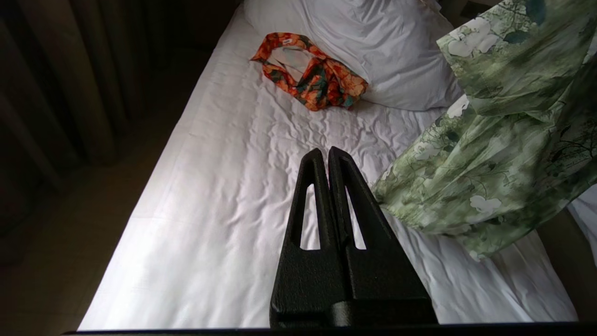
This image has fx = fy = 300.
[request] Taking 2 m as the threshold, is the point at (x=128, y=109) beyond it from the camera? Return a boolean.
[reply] false
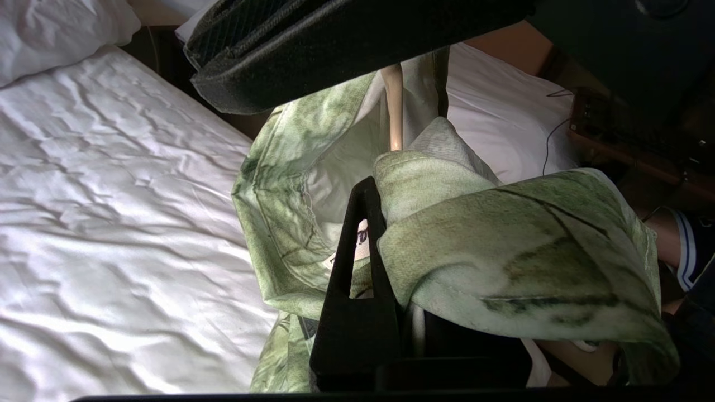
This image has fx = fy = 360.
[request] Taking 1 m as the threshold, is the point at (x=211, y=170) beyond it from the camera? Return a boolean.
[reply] false
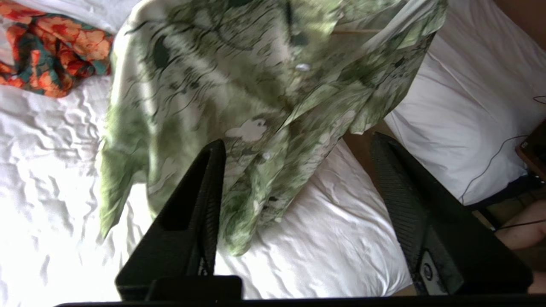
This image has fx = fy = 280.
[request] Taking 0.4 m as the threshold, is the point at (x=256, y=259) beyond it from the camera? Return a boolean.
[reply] true
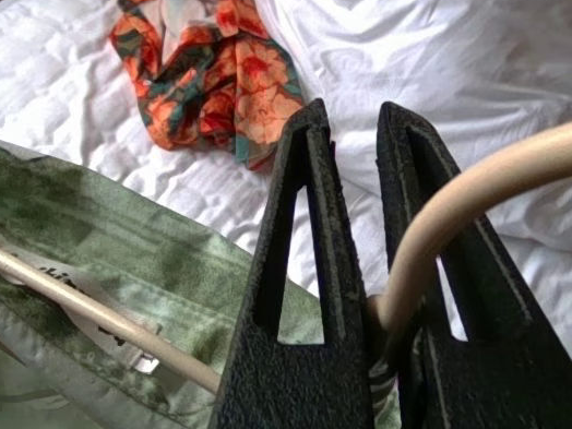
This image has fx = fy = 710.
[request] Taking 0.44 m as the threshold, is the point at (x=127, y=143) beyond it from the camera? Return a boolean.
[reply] true
